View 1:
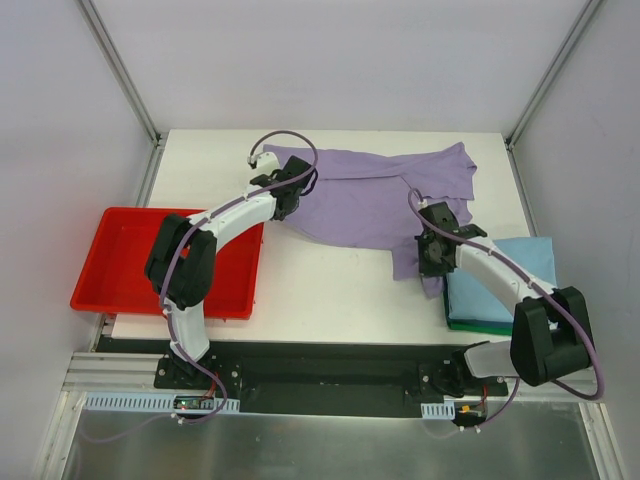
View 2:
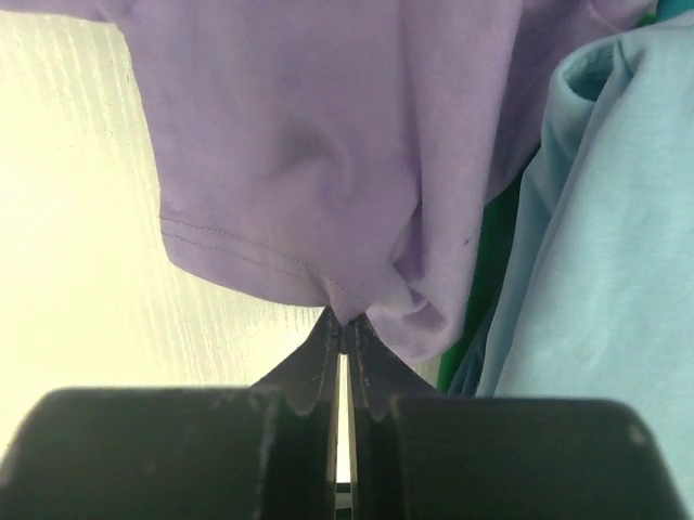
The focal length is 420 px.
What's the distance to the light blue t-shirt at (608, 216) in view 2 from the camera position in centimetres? 10.8 cm
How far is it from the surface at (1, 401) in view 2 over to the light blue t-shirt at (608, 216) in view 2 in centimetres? 29.3 cm
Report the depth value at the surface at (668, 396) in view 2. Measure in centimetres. 13.3 cm
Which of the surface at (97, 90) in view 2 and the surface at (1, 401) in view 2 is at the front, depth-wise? the surface at (97, 90) in view 2
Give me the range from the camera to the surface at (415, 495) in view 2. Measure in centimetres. 3.0 cm
